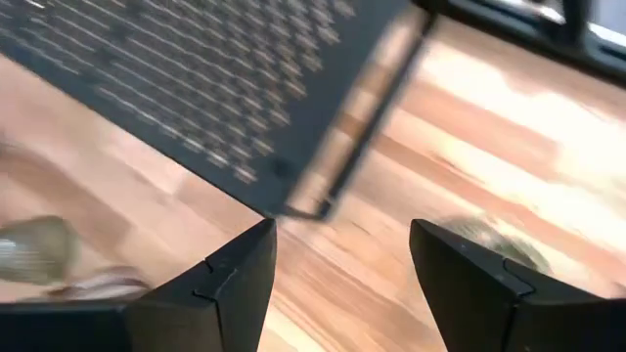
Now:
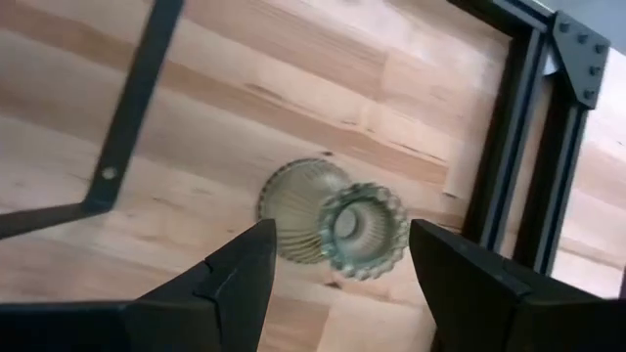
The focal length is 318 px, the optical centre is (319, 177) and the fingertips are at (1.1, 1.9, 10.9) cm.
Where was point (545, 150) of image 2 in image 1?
out of view
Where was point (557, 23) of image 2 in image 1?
out of view
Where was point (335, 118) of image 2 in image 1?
[499, 189]
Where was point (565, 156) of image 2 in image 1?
out of view
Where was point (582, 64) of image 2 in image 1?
out of view
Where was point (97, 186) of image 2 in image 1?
[321, 206]
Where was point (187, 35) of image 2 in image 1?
[398, 118]
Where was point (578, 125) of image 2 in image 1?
out of view
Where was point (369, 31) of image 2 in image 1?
[541, 120]
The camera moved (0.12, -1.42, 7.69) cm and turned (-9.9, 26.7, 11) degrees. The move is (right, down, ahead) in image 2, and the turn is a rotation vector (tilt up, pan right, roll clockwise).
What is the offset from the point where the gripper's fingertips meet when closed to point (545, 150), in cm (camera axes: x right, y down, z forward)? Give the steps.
Match in image 1: out of view, so can't triangulate
Depth by eye ≈ 26.0 cm
Right of the camera ≈ 18.7 cm
Down from the camera ≈ -2.2 cm
Offset = (right, down, depth) - fingertips = (18.7, -2.2, 26.0) - (1.1, 1.9, 10.9) = (17.6, -4.1, 15.1) cm
Is that point where the fingertips would close? no
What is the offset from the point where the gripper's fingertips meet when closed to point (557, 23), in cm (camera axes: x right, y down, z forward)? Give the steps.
Match in image 1: out of view, so can't triangulate
Depth by eye ≈ 24.3 cm
Right of the camera ≈ 18.4 cm
Down from the camera ≈ -11.9 cm
Offset = (right, down, depth) - fingertips = (18.4, -11.9, 24.3) - (1.1, 1.9, 10.9) = (17.3, -13.8, 13.4) cm
Is that point where the fingertips would close? no
